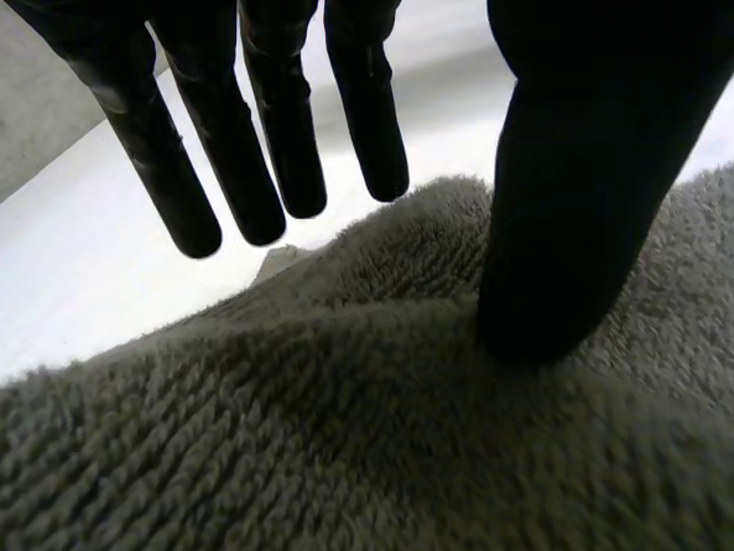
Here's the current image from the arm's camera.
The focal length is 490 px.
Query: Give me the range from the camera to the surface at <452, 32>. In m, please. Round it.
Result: 0.40 m
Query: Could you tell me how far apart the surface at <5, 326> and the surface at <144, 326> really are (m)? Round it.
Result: 0.15 m
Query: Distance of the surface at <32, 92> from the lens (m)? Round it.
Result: 0.60 m
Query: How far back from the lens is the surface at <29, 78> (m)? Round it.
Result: 0.59 m
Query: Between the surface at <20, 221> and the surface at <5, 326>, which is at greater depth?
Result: The surface at <20, 221>
